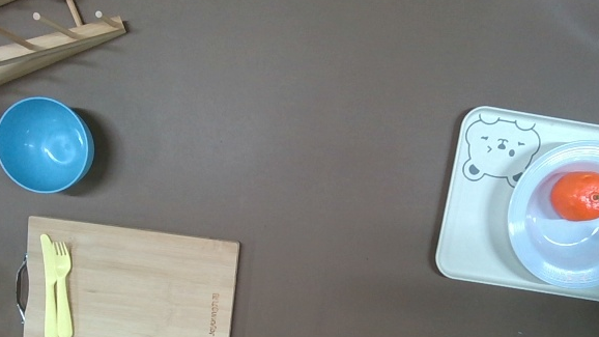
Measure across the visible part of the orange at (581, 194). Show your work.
True size ~ 7.1 cm
Edges: (581, 171), (581, 220)
Size in pixels = 220 - 171 = 49 px
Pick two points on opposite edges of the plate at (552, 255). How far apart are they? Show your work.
True size ~ 22.4 cm
Edges: (570, 143), (570, 287)
Size in pixels = 287 - 143 = 144 px
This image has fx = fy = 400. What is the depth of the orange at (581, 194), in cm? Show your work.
Distance = focal length * true size / size in pixels = 400 * 7.1 / 49 = 58.0 cm
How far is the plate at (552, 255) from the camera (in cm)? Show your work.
Distance = focal length * true size / size in pixels = 400 * 22.4 / 144 = 62.2 cm
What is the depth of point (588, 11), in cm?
59.2
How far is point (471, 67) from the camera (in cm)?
60.3
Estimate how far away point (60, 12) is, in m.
0.599
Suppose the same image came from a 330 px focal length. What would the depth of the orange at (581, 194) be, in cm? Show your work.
Distance = focal length * true size / size in pixels = 330 * 7.1 / 49 = 47.8 cm
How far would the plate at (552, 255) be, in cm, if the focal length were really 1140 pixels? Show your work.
Distance = focal length * true size / size in pixels = 1140 * 22.4 / 144 = 177.3 cm
